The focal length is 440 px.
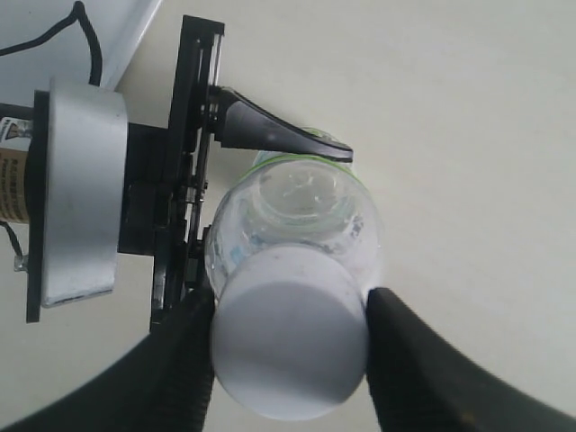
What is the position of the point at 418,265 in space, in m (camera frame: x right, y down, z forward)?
(0.098, 0.050, 0.333)

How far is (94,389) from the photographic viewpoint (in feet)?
0.237

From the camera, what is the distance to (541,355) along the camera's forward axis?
0.326 meters

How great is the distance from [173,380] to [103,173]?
8.2 centimetres

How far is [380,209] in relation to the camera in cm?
33.3

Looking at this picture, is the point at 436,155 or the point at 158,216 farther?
the point at 436,155

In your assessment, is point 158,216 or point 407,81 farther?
point 407,81

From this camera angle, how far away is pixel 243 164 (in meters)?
0.341

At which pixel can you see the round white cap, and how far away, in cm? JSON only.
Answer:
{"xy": [291, 338], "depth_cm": 10.3}

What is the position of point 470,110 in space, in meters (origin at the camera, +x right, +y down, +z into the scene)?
(0.133, -0.064, 0.325)

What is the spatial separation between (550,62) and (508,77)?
0.030 meters

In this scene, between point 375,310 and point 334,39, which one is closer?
point 375,310

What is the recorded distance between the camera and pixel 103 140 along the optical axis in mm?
140

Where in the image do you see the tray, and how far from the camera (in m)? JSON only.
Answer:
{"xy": [37, 22], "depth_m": 0.350}

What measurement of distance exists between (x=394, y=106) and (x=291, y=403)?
265mm

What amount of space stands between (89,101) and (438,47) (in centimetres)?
26.6

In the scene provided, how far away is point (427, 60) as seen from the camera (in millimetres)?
327

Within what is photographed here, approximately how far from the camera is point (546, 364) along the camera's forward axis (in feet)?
1.070

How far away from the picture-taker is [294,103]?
0.337m
